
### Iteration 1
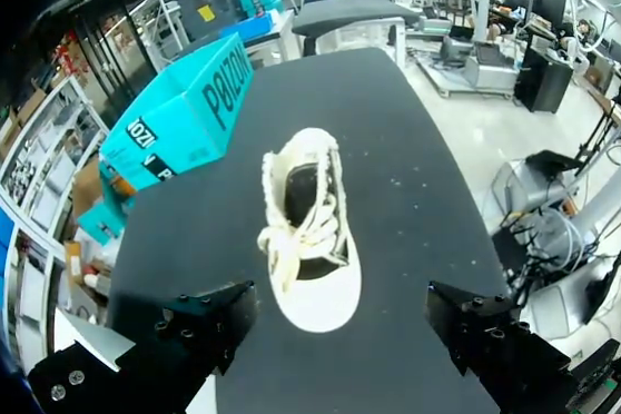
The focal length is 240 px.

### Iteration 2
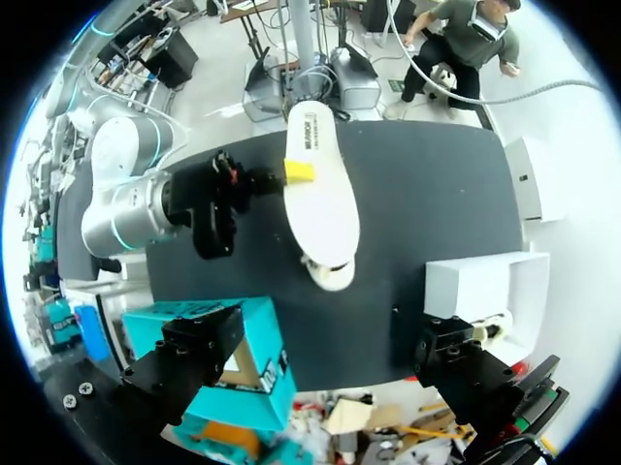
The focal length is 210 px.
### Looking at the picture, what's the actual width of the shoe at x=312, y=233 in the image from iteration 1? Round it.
Maybe 9 cm.

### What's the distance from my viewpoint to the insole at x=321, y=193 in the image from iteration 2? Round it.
24 cm from the camera.

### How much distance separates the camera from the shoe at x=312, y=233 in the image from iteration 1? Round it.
Looks like 21 cm.

